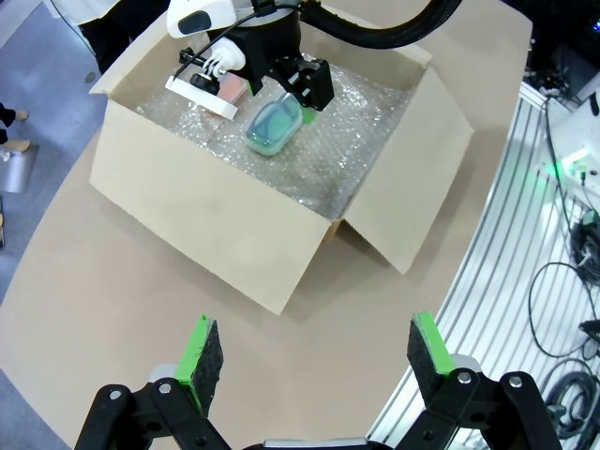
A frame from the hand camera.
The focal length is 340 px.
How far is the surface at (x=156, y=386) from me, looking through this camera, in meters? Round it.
0.09
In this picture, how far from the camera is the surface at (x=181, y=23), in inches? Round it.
10
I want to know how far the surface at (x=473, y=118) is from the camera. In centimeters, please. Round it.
49
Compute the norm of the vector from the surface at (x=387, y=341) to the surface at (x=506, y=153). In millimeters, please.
525
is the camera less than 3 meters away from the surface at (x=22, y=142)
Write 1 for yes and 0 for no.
1
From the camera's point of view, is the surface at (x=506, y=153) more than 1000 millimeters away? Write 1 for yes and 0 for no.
0
